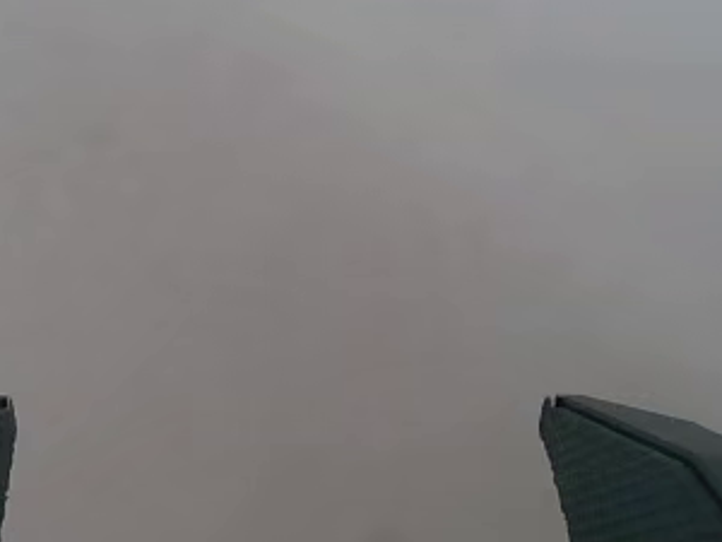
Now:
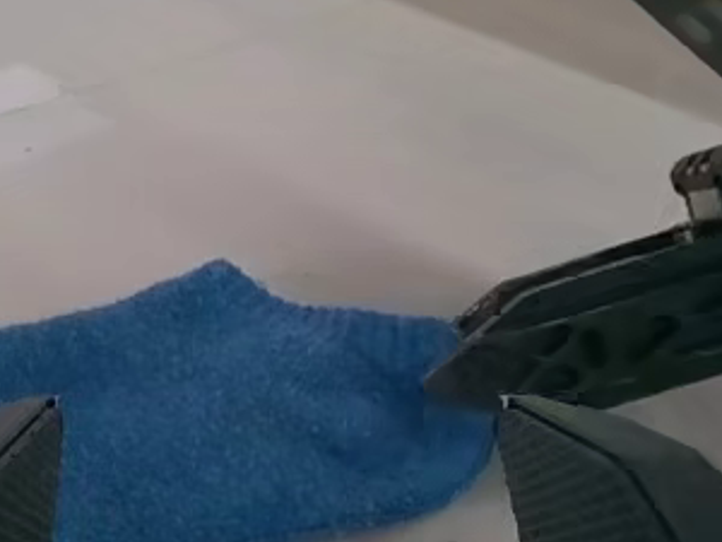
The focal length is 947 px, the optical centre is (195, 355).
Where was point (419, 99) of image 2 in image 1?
out of view
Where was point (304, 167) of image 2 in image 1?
out of view
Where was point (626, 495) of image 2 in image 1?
on the gripper
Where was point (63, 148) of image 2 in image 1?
out of view
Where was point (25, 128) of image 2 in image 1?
out of view
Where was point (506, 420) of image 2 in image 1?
on the gripper
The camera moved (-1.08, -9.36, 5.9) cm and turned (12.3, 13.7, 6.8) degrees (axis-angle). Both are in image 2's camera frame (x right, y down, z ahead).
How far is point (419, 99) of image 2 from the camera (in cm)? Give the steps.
In image 1: out of view, so can't triangulate
Depth: about 36.5 cm
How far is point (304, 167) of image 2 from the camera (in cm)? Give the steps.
In image 1: out of view, so can't triangulate
Depth: about 31.0 cm
